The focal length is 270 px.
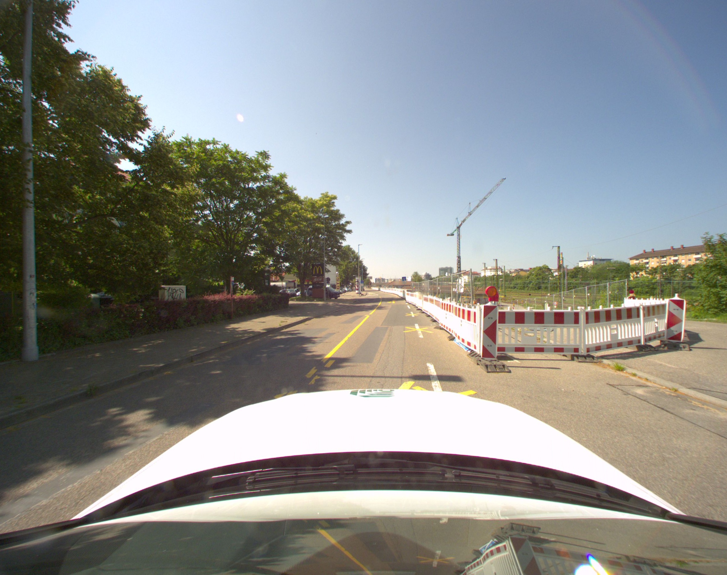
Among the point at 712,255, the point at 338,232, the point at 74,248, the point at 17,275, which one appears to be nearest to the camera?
the point at 17,275

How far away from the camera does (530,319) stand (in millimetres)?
5771

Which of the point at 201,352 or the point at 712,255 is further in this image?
the point at 712,255

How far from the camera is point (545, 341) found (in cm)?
734

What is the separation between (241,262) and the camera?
63.2 feet

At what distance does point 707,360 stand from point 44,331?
1392 centimetres

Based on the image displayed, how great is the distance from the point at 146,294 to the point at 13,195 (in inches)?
179

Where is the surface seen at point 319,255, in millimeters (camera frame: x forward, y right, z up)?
(33614, -6106, 3751)

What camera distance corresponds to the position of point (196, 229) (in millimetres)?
17737

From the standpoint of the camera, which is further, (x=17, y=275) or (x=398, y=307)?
(x=398, y=307)

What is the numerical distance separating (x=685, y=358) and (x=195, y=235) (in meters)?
23.8

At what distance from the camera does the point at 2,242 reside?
5.90 metres

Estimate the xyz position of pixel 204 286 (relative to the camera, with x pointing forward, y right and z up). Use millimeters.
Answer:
(19000, -11460, -20)

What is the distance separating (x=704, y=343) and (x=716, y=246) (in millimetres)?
14940

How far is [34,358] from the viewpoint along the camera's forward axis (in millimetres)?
5636

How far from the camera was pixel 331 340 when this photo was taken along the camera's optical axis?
8125mm

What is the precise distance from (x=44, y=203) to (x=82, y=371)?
4.36 meters

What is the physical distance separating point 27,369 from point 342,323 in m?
8.81

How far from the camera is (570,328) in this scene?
983 cm

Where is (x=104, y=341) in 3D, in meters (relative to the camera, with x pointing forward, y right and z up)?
(7.30, -7.10, -1.48)

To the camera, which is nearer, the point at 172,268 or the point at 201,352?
the point at 201,352

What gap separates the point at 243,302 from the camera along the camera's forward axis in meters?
14.0

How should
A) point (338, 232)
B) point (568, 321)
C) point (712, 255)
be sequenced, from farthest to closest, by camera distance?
point (338, 232) → point (712, 255) → point (568, 321)
